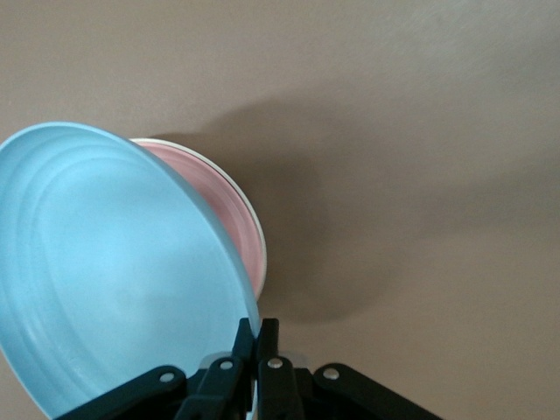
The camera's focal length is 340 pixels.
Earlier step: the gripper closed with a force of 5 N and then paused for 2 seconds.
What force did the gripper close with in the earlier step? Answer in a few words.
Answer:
5 N
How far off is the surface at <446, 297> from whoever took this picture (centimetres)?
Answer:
About 29.2 centimetres
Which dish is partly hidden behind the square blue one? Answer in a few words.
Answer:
A pink one, but the blue dish is round
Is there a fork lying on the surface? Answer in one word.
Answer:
No
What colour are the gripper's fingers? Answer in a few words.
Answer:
Black
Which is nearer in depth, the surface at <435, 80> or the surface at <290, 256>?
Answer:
The surface at <435, 80>
